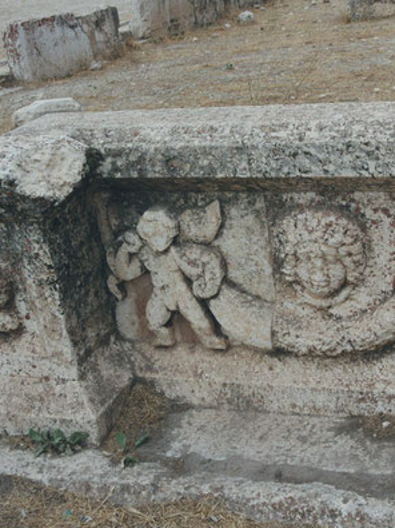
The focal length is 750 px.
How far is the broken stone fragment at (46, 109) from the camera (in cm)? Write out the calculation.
Edge pixels: (11, 118), (76, 101)
Real size: about 30.3 cm
Apparent size = sqrt((76 - 11)^2 + (118 - 101)^2) = 67 px
Depth = focal length * real size / apparent size = 750 * 30.3 / 67 = 339.2 cm
